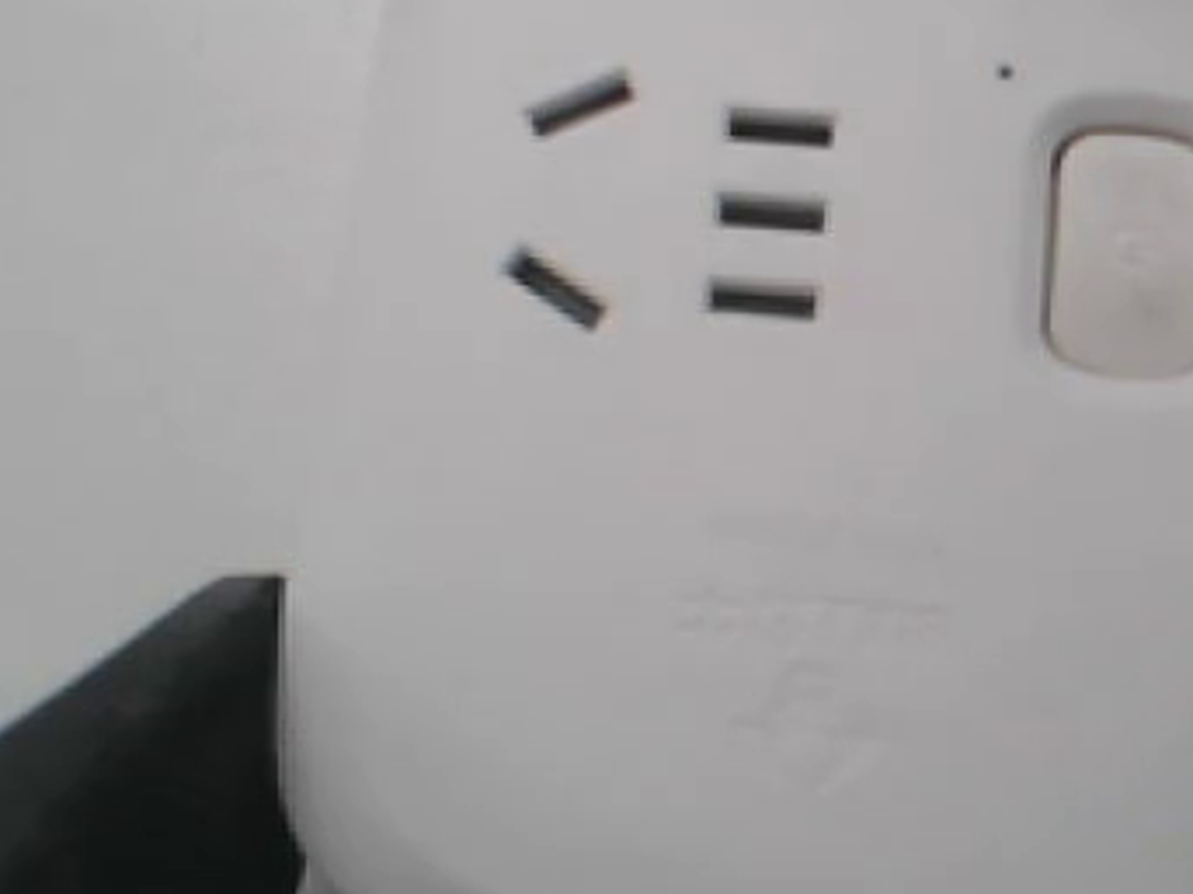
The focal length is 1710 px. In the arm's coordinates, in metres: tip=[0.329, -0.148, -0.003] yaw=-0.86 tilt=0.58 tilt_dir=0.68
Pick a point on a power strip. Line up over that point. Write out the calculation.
Power strip: pixel (826, 593)
Spot straight below the gripper: (824, 765)
Error right in the image ≈ -0.001 m
Error up in the image ≈ 0.011 m
Image right, in the arm's axes = (cos(yaw), sin(yaw)) = (cos(-0.86), sin(-0.86)) = (0.652, -0.758)
Image up, in the arm's axes = (-sin(yaw), cos(yaw)) = (0.758, 0.652)
Move = error right * image right + error up * image up = -0.001 * (0.652, -0.758) + 0.011 * (0.758, 0.652) = (0.008, 0.008) m
New position = tip + move = (0.329, -0.148) + (0.008, 0.008) = (0.337, -0.140) m
Length of the move = sqrt(0.008^2 + 0.008^2) = 0.011 m
Lined up already (within 0.02 m)? 0.011 < 0.02, so yes
